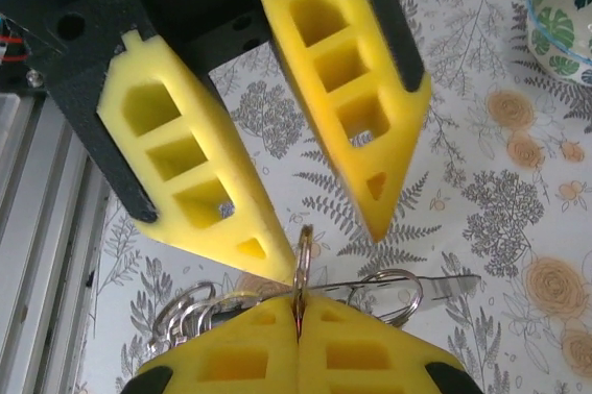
**Question:** From the wrist cam's point of view, where is the patterned bowl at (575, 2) relative to the gripper's aim, horizontally and vertically?
1. 26.0 cm left, 4.9 cm up
2. 26.0 cm left, 4.9 cm down
3. 26.0 cm right, 4.9 cm down
4. 26.0 cm right, 4.9 cm up
**Answer:** 4

**Question:** Would the gripper still be short of the patterned bowl after advancing 20 cm in the direction it points?
1. Yes
2. No
**Answer:** 1

